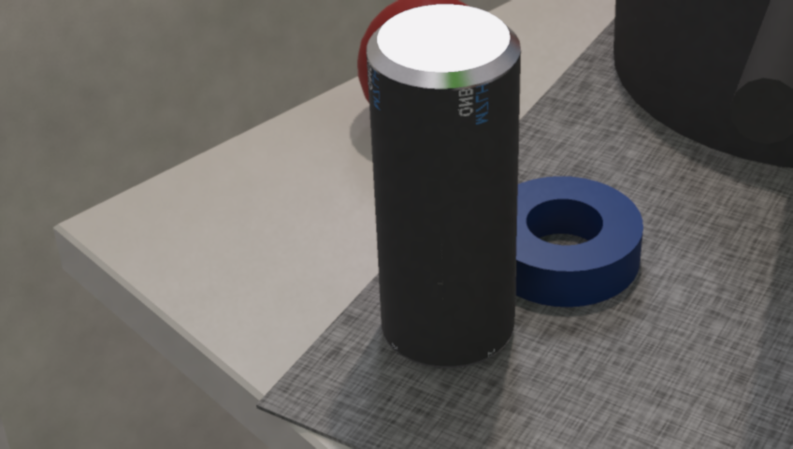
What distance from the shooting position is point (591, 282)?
567 mm

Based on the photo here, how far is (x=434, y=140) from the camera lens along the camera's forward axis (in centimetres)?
47.8

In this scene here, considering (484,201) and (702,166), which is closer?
(484,201)

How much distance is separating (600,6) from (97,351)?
355 mm

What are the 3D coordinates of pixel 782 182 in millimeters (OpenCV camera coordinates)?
(174, -19, 636)

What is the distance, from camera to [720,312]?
568 millimetres

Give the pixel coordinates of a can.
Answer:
[445, 181]

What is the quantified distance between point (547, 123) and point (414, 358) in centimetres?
18.1

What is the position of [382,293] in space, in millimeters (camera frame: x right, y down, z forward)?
(-6, 26, 543)

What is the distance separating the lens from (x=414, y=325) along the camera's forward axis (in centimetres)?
53.3

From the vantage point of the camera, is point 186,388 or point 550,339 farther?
point 186,388

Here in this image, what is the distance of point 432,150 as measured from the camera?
48.0cm

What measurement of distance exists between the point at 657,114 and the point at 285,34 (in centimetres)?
25.1

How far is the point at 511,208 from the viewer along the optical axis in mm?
513

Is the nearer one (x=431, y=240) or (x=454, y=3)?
(x=431, y=240)

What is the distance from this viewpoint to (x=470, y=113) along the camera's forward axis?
47.2 centimetres

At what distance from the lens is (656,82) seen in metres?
0.67
